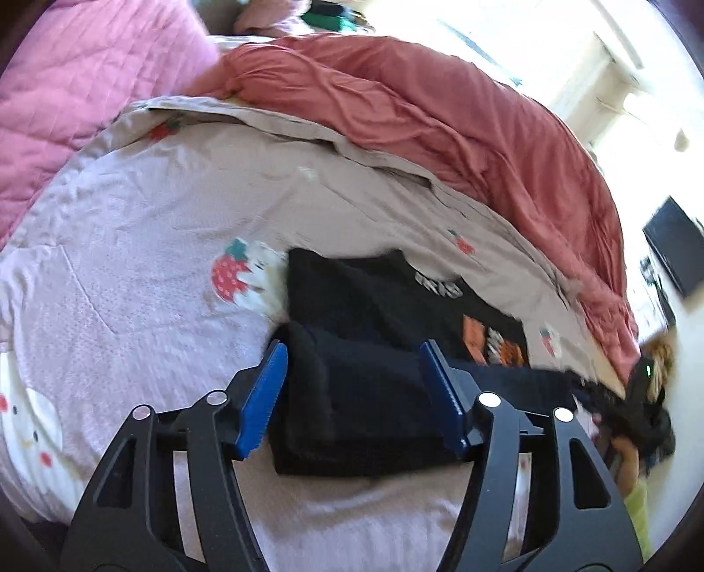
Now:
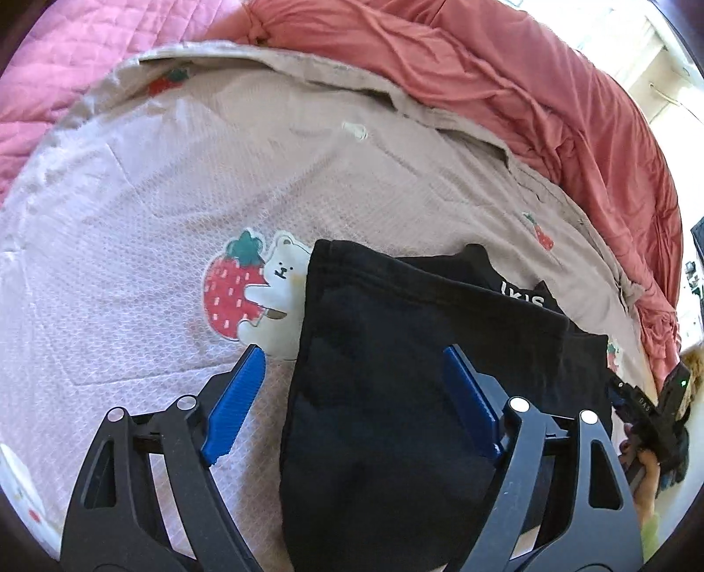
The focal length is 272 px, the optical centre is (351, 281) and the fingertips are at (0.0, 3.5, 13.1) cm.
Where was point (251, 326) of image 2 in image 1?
[243, 296]
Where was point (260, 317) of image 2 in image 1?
[248, 290]
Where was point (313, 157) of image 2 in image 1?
[278, 193]
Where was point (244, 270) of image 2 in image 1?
[237, 263]
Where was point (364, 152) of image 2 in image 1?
[314, 189]
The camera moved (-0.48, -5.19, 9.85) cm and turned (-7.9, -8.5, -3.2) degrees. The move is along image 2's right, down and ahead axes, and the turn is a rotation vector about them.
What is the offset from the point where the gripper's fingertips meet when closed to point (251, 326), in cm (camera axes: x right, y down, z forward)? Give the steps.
Match in image 1: (243, 296)
Lens distortion: small
Corrected for the turn = (243, 296) rotated by (7.9, 8.5, 3.2) degrees = (288, 254)
Shift in y = 254 − 326 = -72 px
Pixels from centre = 254 − 281 = -27 px
Depth = (focal length × move down − pixels from centre × move ahead) / shift = (272 × (-5.19) − (-27) × 9.85) / (-72) = (-1411.68 − (-265.95)) / (-72) = -1145.73 / (-72) = 15.9 cm
Right of the camera ≈ -6.2 cm
Down from the camera ≈ 2.8 cm
Offset = (right, down, depth) − fingertips = (-6.2, 2.8, 15.9) − (0.0, 3.5, 13.1) = (-6.2, -0.7, 2.8) cm
Would the fingertips close on that exact spot? no
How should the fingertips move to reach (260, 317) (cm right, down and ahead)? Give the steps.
Match in image 1: (248, 290)
Lens distortion: small
Corrected for the turn = (248, 290) rotated by (7.9, 8.5, 3.2) degrees = (292, 248)
Shift in y = 248 − 317 = -69 px
Pixels from centre = 248 − 281 = -33 px
Depth = (focal length × move down − pixels from centre × move ahead) / shift = (272 × (-5.19) − (-33) × 9.85) / (-69) = (-1411.68 − (-325.05)) / (-69) = -1086.63 / (-69) = 15.7 cm
Right of the camera ≈ -5.5 cm
Down from the camera ≈ 2.1 cm
Offset = (right, down, depth) − fingertips = (-5.5, 2.1, 15.7) − (0.0, 3.5, 13.1) = (-5.5, -1.4, 2.6) cm
Would the fingertips close on that exact spot? no
